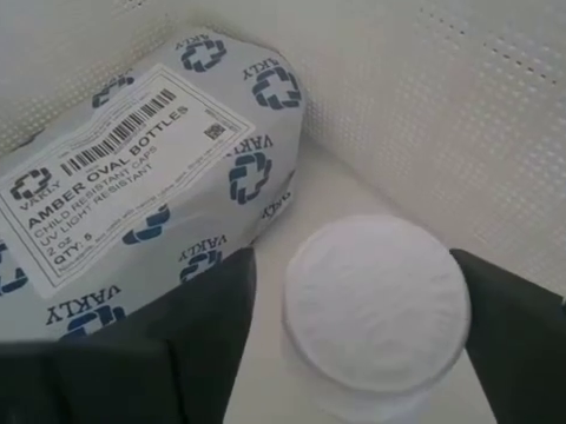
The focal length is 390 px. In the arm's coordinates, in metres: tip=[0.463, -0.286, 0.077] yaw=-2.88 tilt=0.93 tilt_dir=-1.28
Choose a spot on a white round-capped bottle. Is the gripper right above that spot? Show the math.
White round-capped bottle: pixel (375, 306)
Where the gripper would land: (354, 276)
Offset right in the image ~ 0.004 m
Offset up in the image ~ -0.011 m
Image right, in the arm's axes = (cos(yaw), sin(yaw)) = (cos(-2.88), sin(-2.88)) = (-0.966, -0.259)
Image up, in the arm's axes = (-sin(yaw), cos(yaw)) = (0.259, -0.966)
Move = offset right * image right + offset up * image up = 0.004 * (-0.966, -0.259) + (-0.011) * (0.259, -0.966) = (-0.007, 0.010) m
Goal = tip + move = (0.463, -0.286) + (-0.007, 0.010) = (0.456, -0.276) m
Length of the move = sqrt((-0.007)**2 + 0.010**2) = 0.012 m
Lined up (within 0.02 m)? 0.012 < 0.02, so yes
